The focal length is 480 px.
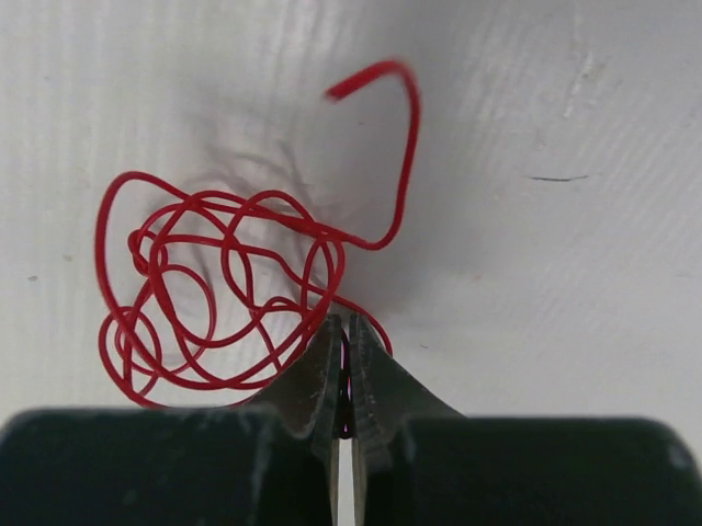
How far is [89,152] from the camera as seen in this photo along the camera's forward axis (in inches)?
5.15

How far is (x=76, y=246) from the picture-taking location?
14.7cm

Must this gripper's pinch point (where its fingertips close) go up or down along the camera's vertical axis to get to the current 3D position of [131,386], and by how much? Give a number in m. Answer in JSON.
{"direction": "down", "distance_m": 0.025}

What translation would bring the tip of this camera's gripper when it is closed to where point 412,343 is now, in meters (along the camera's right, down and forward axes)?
(0.022, 0.008, 0.009)

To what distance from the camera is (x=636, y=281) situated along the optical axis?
0.140 meters

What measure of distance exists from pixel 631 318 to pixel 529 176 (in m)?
0.061

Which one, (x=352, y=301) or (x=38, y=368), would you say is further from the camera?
(x=38, y=368)

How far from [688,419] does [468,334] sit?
9.0cm

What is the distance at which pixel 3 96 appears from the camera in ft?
0.408

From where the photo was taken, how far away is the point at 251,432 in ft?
0.106

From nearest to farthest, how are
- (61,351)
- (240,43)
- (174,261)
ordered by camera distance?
(240,43)
(174,261)
(61,351)

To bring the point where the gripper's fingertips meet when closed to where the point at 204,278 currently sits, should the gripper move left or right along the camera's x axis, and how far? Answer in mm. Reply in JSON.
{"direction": "left", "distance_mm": 45}

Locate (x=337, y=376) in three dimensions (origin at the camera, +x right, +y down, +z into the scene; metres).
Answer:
(-0.003, 0.023, 0.095)

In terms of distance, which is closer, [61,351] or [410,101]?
[410,101]

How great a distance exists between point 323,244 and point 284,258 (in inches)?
0.51

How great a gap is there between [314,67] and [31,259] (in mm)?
111

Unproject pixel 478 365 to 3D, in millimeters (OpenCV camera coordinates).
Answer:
(44, 35, 161)

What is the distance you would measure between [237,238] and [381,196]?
45mm

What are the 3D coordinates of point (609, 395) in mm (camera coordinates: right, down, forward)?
(91, 46, 164)

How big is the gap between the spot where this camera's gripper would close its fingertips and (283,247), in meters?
0.031

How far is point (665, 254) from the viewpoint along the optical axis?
5.32 inches

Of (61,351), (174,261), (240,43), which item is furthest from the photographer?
(61,351)

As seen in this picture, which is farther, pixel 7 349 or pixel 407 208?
pixel 7 349

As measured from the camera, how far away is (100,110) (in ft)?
0.408

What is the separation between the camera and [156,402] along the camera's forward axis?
0.589 feet

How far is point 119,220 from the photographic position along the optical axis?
141mm

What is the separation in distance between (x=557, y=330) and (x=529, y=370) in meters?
0.019
